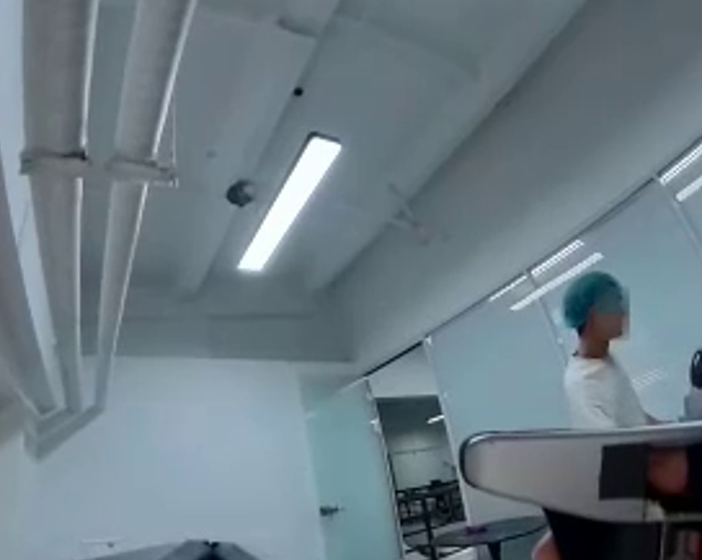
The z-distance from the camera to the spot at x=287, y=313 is 13.5 ft.
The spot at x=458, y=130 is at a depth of 10.5 ft.
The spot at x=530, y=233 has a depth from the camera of 9.8 ft.
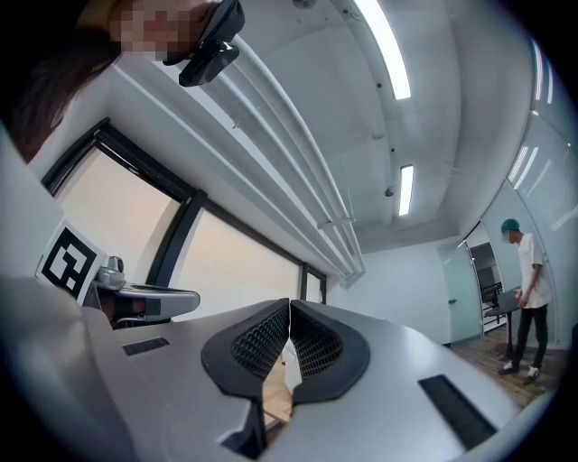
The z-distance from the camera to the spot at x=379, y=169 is 6.8 ft.
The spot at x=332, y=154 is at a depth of 6.5 ft.
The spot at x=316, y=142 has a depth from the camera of 6.1 ft.
